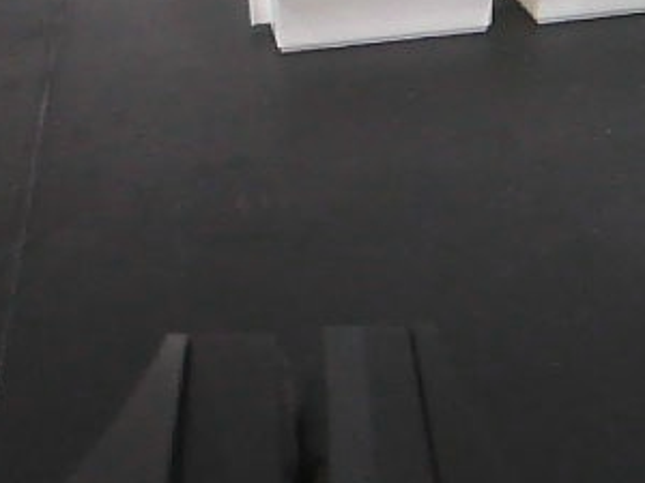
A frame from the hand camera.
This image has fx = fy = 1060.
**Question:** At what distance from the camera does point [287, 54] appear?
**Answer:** Around 24.3 inches.

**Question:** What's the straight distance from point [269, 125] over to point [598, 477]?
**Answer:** I'd say 10.7 inches.

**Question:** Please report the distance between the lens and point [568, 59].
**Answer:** Point [568, 59] sits about 23.1 inches away.

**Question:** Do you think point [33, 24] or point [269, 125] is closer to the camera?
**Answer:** That's point [269, 125].

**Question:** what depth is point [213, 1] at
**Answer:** Close to 27.5 inches.

